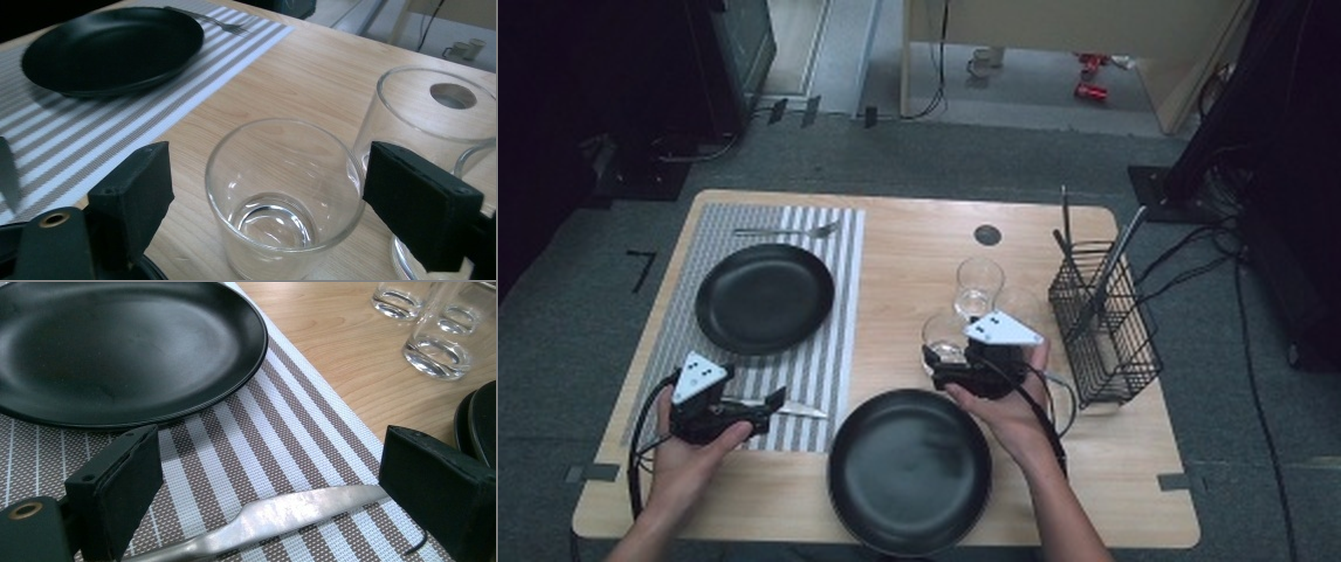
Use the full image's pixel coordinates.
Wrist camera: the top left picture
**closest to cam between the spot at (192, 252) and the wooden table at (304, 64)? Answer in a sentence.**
Checking the spot at (192, 252) against the wooden table at (304, 64), the one with less depth is the spot at (192, 252).

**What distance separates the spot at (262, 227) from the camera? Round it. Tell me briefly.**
The depth of the spot at (262, 227) is 17 cm.

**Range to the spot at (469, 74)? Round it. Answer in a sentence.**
From the viewpoint of this photo, the spot at (469, 74) is 32 cm away.

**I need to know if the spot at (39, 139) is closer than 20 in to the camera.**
yes

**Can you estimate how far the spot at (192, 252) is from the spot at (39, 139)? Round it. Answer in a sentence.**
The distance separating the spot at (39, 139) and the spot at (192, 252) is roughly 19 cm.

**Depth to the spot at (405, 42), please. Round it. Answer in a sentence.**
Seen from the camera, the spot at (405, 42) lies at a depth of 170 cm.

